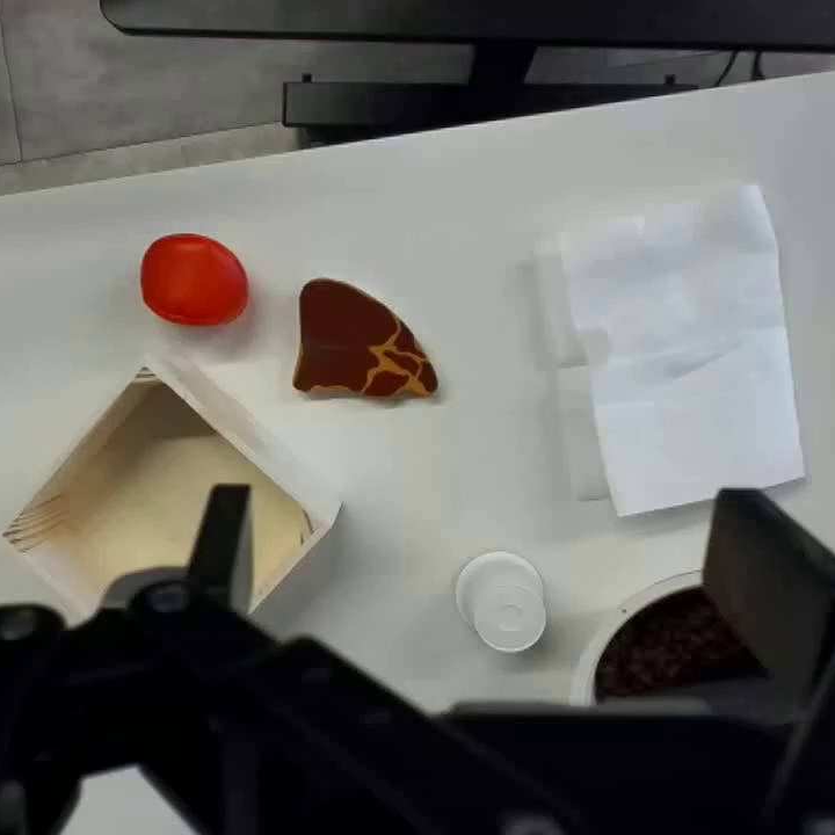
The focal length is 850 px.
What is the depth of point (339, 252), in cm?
48.3
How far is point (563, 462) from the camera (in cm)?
48.5
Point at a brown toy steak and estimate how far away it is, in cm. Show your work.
Pixel: (360, 357)
Opposite edges: (301, 333), (418, 343)
Size in pixels = sqrt((418 - 301)^2 + (343 - 333)^2) = 117 px
Real size: about 6.6 cm
Depth = focal length * real size / size in pixels = 850 * 6.6 / 117 = 47.9 cm
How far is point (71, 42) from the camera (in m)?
1.327
